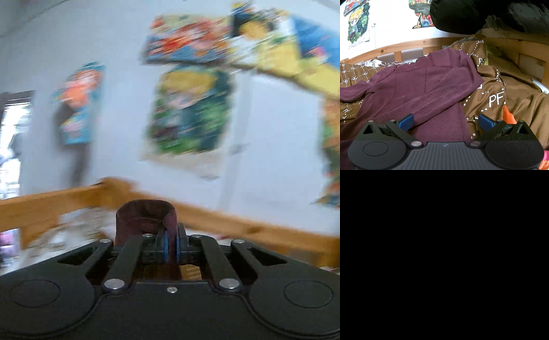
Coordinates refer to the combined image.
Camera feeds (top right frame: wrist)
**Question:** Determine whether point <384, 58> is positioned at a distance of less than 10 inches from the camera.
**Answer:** no

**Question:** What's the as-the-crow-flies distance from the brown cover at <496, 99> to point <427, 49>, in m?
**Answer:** ~0.524 metres

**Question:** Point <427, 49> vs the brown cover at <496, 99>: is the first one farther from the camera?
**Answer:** yes

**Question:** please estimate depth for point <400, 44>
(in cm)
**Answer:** ~54.9 centimetres

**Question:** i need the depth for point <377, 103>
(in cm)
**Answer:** ~25.6 centimetres

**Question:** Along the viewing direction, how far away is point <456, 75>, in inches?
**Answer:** ~11.2 inches

